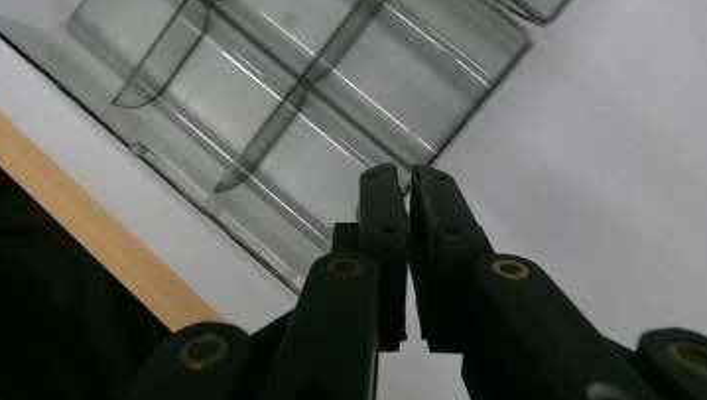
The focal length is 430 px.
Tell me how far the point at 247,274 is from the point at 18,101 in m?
0.14

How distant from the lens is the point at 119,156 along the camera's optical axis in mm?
211

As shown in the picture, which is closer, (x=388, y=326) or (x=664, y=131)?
(x=388, y=326)

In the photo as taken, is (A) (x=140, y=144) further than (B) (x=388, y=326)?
Yes

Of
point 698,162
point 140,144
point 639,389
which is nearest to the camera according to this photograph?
point 639,389

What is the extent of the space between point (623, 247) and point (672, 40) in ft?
0.29

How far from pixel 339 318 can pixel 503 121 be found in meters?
0.15

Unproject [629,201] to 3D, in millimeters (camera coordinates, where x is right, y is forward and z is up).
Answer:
(120, 182, -1)

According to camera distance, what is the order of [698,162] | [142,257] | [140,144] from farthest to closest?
[142,257], [140,144], [698,162]

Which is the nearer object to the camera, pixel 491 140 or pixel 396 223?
pixel 396 223

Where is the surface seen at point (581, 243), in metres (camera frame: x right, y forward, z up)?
(0.101, 0.186, -0.019)

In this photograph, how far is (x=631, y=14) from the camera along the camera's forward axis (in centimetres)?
17.3

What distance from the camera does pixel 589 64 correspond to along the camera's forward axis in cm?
17.8

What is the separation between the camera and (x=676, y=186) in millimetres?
178

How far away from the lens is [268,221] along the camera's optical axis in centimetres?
20.4

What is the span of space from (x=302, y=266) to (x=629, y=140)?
0.16 meters

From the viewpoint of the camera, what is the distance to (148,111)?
0.676 ft

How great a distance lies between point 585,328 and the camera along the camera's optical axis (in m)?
0.06

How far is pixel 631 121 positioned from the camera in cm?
17.8

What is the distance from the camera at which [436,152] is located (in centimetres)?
19.0

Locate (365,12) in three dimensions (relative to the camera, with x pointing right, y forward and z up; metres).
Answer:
(0.005, 0.187, 0.083)

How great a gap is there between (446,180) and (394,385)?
143 millimetres

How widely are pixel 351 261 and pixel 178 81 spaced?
0.17 meters
